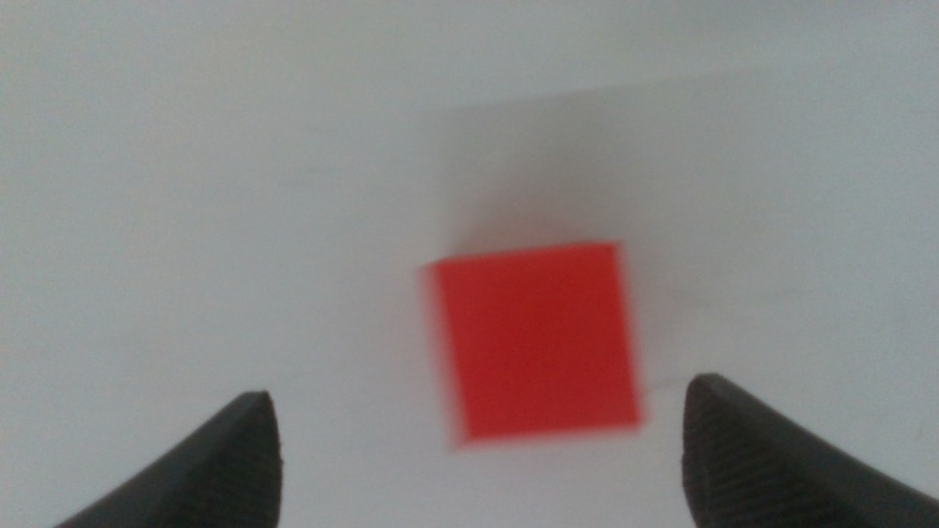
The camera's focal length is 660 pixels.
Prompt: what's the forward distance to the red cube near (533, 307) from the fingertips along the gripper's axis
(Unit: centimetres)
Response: I'd say 6.0 cm.

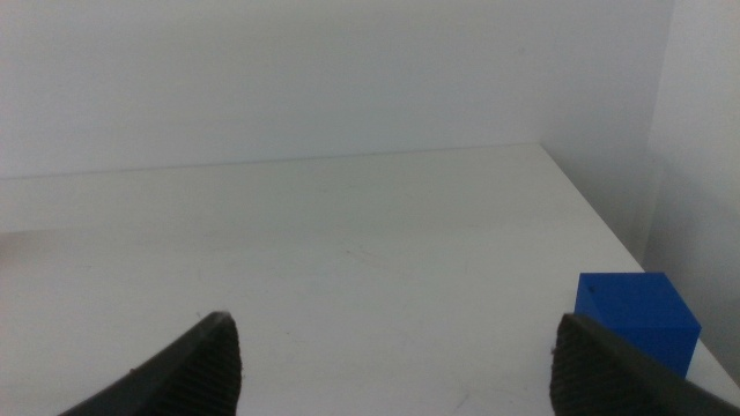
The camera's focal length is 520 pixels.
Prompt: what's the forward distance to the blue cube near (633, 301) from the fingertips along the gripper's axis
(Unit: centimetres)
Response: I'd say 16.2 cm.

